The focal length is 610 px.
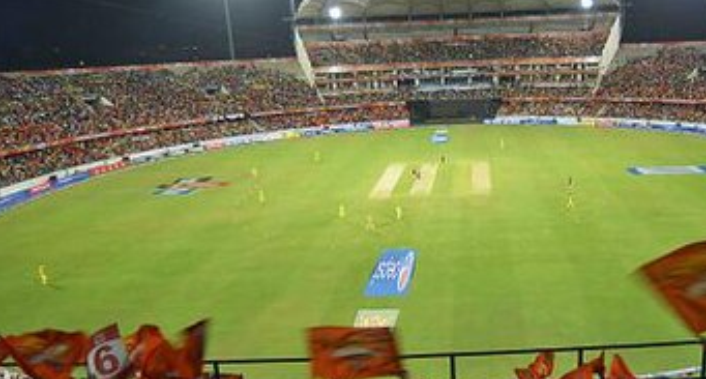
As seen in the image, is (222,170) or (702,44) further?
(702,44)

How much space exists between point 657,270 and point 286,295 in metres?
19.8

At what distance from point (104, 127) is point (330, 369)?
60.1 m

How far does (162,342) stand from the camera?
780 centimetres

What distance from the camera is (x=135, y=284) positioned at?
26467 millimetres

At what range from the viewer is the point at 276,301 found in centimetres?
2345

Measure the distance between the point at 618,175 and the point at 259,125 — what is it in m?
41.7

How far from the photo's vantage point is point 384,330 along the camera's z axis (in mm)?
6238

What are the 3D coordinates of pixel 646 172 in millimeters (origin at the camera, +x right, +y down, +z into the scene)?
(19503, -1059, 37959)

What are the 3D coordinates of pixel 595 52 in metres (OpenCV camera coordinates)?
(30.53, -17.25, 72.44)

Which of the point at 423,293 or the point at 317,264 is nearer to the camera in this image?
the point at 423,293

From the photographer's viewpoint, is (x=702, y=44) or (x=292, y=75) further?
(x=292, y=75)

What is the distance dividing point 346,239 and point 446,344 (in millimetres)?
11524

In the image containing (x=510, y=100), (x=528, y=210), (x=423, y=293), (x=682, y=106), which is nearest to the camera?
(x=423, y=293)

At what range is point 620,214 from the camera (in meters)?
29.7

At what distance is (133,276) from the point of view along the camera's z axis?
2745 centimetres

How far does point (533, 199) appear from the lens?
33730 mm

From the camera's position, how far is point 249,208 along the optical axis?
36924mm

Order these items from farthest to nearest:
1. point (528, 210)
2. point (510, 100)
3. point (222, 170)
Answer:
1. point (510, 100)
2. point (222, 170)
3. point (528, 210)

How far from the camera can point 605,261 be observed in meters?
23.8

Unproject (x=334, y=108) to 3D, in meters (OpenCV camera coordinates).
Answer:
(-1.99, -9.57, 72.41)

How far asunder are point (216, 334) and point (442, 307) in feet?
24.9

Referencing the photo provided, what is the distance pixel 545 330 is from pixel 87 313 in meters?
16.5
